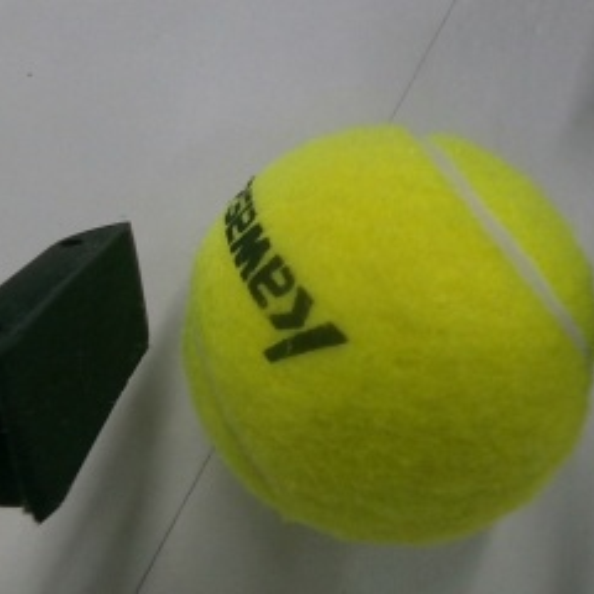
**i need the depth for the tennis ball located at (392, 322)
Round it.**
The depth of the tennis ball located at (392, 322) is 0.06m.

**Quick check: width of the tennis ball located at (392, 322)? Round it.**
The real-world width of the tennis ball located at (392, 322) is close to 0.05m.

